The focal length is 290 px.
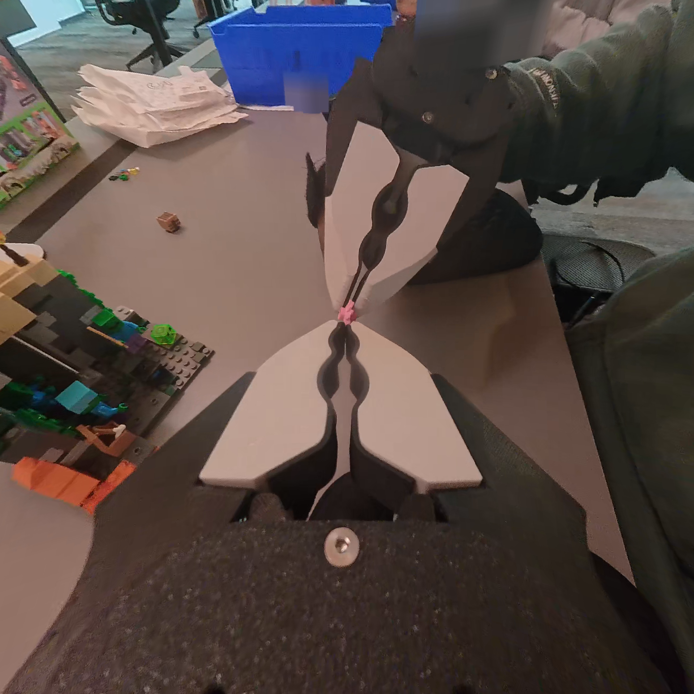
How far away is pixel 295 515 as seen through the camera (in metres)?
0.181

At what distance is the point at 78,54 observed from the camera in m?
3.096

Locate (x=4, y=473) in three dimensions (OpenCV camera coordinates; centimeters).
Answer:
(-23.6, 8.7, 20.1)

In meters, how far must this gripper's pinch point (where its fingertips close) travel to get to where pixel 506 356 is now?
0.162

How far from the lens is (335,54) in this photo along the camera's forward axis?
0.465 m

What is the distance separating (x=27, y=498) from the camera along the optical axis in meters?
0.192

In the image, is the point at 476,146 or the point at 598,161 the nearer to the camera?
the point at 476,146

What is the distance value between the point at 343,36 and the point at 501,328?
1.705 ft

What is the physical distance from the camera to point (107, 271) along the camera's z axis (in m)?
0.308

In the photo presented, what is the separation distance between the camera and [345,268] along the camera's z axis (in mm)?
140

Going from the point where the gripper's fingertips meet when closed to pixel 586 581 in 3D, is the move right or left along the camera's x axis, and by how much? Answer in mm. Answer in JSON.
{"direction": "right", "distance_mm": 42}

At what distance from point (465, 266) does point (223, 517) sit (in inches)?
10.95

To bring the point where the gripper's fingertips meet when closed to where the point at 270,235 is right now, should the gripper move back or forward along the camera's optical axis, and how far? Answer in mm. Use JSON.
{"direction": "forward", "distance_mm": 188}

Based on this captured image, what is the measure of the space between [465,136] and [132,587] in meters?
0.194

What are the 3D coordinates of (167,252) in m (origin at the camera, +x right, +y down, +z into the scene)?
(-0.197, -0.104, 0.320)

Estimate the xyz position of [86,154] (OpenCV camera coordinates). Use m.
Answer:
(-0.406, -0.300, 0.453)

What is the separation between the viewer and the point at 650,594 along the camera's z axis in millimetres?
151

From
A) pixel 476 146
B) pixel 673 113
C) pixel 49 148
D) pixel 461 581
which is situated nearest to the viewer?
pixel 461 581

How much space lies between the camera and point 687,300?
0.185 metres

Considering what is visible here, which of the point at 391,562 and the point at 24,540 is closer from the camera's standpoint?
the point at 391,562

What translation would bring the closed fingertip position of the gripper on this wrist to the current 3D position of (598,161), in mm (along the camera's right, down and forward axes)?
(216, -150, 105)

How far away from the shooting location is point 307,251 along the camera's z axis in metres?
0.315

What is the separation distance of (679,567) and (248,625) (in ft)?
0.733

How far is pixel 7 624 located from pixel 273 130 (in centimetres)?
60.1

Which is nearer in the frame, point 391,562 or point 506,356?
point 391,562

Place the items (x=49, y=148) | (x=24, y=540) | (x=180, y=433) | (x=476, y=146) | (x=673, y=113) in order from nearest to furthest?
1. (x=180, y=433)
2. (x=476, y=146)
3. (x=24, y=540)
4. (x=673, y=113)
5. (x=49, y=148)

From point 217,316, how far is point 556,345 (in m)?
0.296
